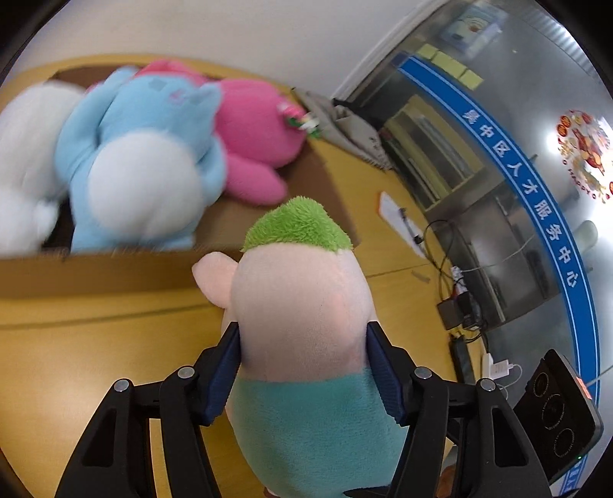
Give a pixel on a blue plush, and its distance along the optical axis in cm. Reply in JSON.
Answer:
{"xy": [142, 161], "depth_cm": 13.3}

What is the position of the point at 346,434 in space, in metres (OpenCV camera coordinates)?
(0.020, 0.082, 0.089)

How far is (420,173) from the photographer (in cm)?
76.4

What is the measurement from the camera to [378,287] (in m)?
0.384

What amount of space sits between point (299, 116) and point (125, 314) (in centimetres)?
28.9

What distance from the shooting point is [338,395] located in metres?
0.096

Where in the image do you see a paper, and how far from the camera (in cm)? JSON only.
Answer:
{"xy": [399, 222], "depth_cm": 57.1}

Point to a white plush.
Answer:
(23, 161)

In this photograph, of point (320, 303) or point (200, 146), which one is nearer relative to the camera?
point (320, 303)

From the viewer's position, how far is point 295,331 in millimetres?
99

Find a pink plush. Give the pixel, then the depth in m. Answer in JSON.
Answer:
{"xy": [253, 126], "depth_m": 0.266}

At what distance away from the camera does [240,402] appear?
0.106 metres

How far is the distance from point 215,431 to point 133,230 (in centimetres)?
18.2

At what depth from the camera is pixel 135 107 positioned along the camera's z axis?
0.407ft

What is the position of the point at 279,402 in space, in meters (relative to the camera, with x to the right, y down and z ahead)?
(-0.011, 0.067, 0.098)

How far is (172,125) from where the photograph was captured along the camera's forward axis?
5.86 inches

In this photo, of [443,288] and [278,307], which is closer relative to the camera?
[278,307]

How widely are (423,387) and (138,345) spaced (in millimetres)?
205

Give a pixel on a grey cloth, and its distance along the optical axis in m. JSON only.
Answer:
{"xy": [345, 123], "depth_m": 0.613}

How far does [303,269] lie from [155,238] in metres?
0.148

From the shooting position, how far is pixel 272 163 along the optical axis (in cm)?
31.2

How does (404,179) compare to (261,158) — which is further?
(404,179)

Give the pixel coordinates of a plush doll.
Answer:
(299, 230)
